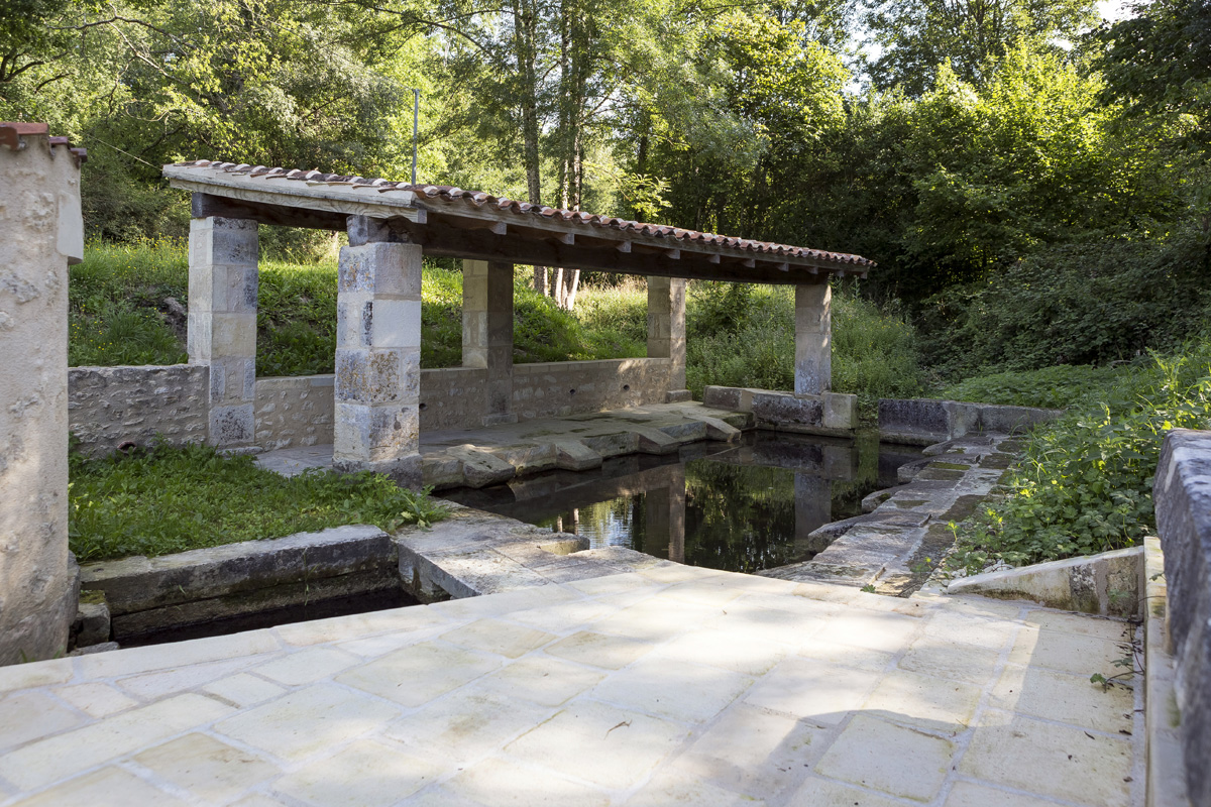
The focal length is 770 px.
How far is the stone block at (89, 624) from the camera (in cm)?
412.9
